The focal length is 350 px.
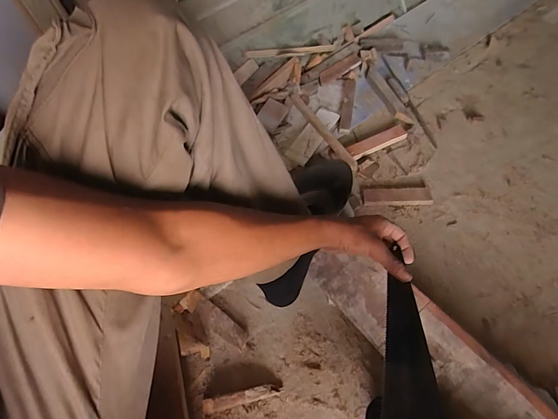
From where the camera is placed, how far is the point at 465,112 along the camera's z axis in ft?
2.928

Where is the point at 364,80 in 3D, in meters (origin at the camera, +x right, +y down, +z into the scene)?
(0.235, -0.353, 0.959)

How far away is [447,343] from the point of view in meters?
0.545

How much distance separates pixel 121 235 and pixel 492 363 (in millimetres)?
556

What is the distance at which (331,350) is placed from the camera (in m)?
0.651

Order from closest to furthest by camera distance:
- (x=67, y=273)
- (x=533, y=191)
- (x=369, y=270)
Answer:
(x=67, y=273), (x=369, y=270), (x=533, y=191)

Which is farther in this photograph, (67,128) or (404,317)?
(404,317)

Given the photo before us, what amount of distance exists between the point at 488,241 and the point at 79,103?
2.523 feet

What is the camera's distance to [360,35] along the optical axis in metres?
1.021

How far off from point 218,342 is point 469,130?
767 millimetres

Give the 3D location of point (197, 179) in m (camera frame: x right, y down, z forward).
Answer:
(-0.082, -0.030, 0.350)

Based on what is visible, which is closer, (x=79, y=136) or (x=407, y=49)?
(x=79, y=136)

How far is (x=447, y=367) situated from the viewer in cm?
53.9

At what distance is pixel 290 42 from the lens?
931mm

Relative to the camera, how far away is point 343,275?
63.1cm

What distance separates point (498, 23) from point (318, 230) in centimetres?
105.0

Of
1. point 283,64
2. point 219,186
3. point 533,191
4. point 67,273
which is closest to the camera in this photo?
point 67,273

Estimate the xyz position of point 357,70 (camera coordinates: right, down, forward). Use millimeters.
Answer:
(214, -382, 960)

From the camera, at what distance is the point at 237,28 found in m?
0.882

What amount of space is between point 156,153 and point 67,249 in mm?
103

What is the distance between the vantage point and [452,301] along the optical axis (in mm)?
680

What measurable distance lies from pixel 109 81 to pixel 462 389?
60.5 centimetres

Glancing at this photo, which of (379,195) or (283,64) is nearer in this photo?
(379,195)
